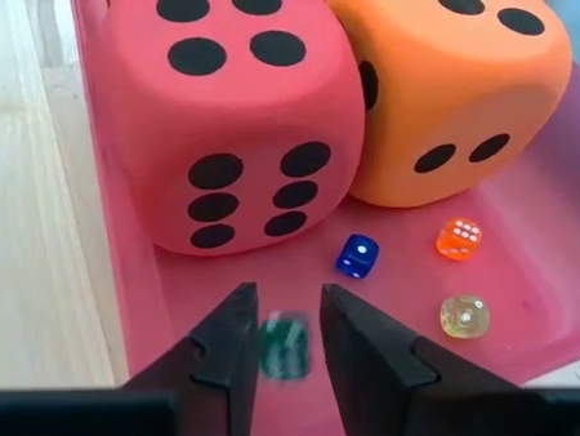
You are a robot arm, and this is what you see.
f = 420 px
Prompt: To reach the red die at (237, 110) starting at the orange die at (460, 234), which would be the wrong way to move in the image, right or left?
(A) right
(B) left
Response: (A)

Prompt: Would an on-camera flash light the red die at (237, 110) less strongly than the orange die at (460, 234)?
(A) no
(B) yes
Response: (A)

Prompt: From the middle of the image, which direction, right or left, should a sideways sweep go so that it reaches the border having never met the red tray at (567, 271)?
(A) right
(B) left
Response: (B)

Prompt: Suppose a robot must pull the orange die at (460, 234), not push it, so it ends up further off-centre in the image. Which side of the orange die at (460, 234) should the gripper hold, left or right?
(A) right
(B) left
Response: (A)

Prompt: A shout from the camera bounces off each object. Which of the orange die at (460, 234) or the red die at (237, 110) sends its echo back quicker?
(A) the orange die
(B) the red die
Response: (B)

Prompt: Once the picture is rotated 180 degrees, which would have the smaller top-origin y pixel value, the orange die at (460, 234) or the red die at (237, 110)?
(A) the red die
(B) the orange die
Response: (B)

